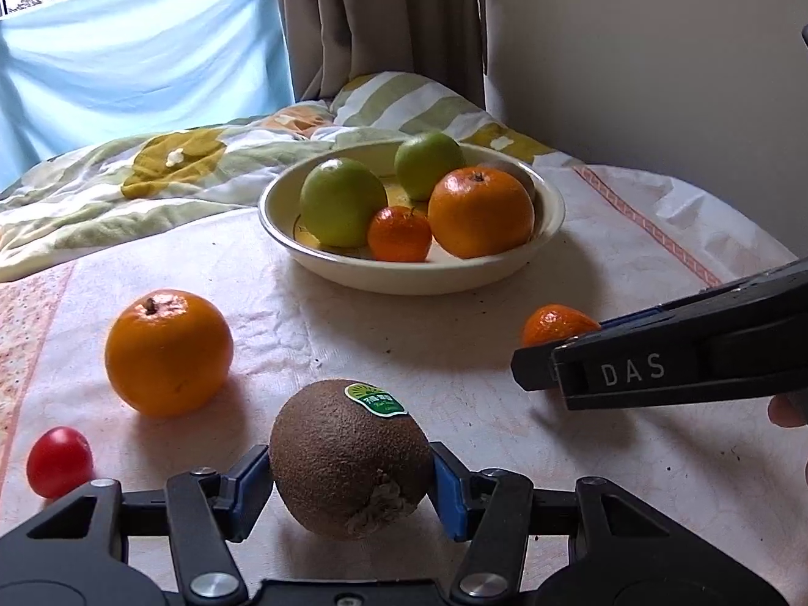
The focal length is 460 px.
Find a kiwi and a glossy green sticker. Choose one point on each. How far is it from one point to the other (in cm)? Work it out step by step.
Kiwi: at (351, 471), depth ≈ 11.8 cm
Glossy green sticker: at (378, 402), depth ≈ 13.3 cm
Difference across the image ≈ 1.9 cm
Depth difference = 13.3 - 11.8 = 1.5 cm
Total distance = sqrt(difference across the image^2 + depth difference^2) = sqrt(1.9^2 + 1.5^2) = 2.4 cm
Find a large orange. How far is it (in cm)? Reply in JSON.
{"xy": [171, 343], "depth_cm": 17.9}
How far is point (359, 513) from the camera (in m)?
0.119
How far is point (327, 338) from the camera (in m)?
0.233
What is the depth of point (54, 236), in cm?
71.0
